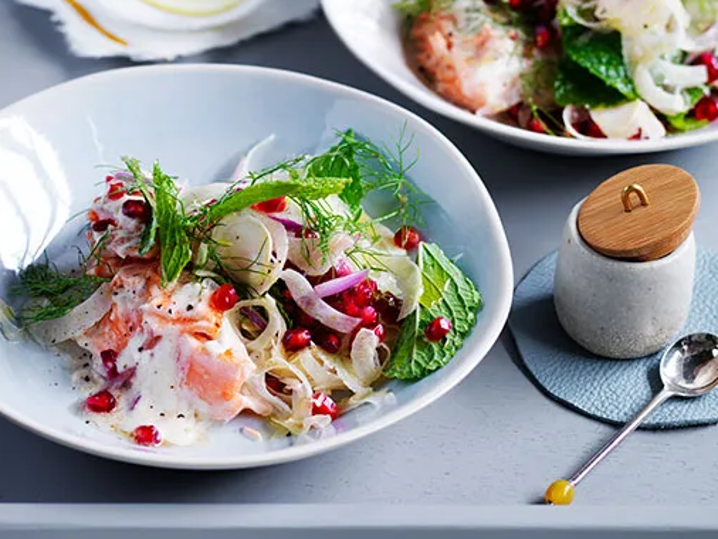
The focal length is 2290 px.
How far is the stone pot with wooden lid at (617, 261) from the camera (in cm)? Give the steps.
Endpoints: (632, 167), (630, 359)
Physical size ≈ 7.4 cm
Size in the image = √((632 − 630)² + (359 − 167)²) = 192 px
Depth = focal length × physical size ÷ size in the image = 2290 × 7.4 ÷ 192 = 88.3 cm
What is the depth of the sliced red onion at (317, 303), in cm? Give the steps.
Endpoints: (280, 275), (352, 331)
Physical size ≈ 3.5 cm
Size in the image = √((352 − 280)² + (331 − 275)²) = 91 px
Depth = focal length × physical size ÷ size in the image = 2290 × 3.5 ÷ 91 = 88.1 cm
